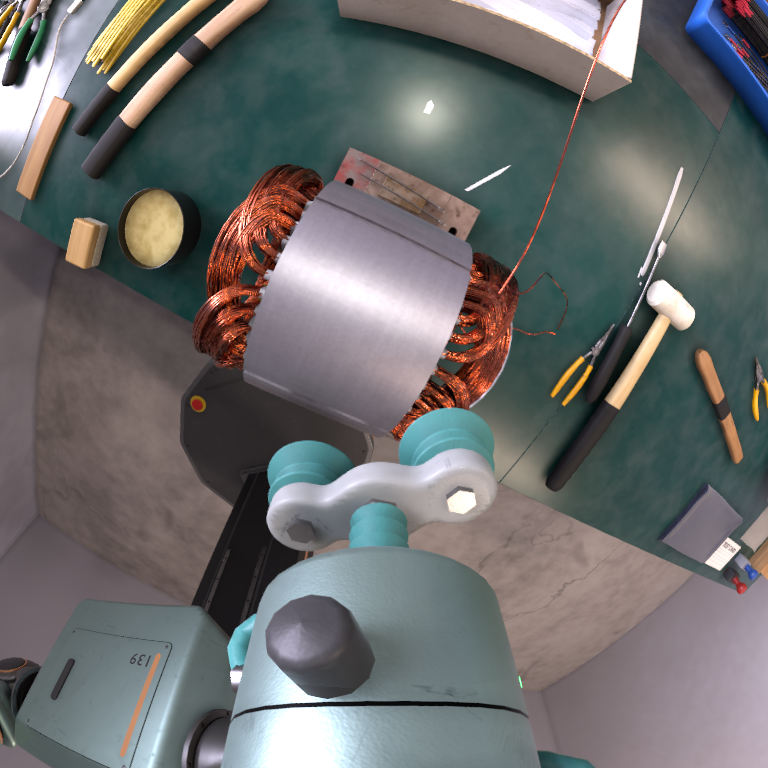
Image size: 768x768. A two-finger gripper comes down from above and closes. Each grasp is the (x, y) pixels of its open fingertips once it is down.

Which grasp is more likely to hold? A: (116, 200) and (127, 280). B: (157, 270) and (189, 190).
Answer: B

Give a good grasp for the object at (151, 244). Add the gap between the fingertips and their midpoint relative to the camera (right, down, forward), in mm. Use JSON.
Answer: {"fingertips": [[164, 270], [167, 184]], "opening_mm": 90, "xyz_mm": [-223, -159, 330]}

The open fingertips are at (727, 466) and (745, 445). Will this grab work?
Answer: No

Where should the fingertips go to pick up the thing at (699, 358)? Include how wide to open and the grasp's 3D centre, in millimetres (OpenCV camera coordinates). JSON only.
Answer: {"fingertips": [[710, 422], [729, 399]], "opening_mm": 51, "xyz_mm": [503, 40, 426]}

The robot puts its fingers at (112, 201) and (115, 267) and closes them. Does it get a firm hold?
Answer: No

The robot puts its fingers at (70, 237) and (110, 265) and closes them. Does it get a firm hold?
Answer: Yes

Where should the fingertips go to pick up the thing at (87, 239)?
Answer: [[82, 274], [101, 206]]

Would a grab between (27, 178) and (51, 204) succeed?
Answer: No

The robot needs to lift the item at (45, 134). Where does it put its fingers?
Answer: [[28, 149], [53, 165]]

